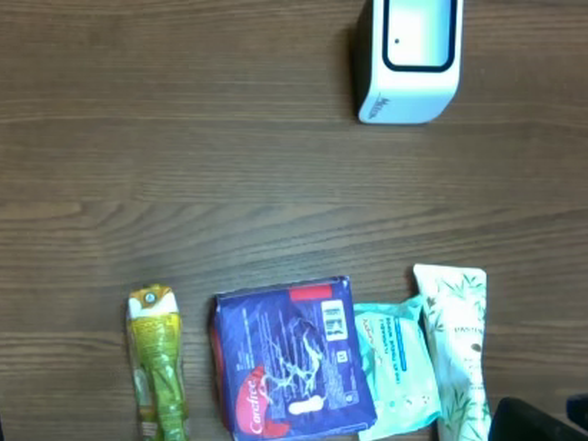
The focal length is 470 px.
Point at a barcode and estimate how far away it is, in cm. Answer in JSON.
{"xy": [331, 307], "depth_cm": 39.6}
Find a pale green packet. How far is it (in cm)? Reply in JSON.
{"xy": [392, 341], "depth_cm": 42.1}
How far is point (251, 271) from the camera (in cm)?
45.4
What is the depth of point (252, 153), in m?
0.479
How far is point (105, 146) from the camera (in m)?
0.465
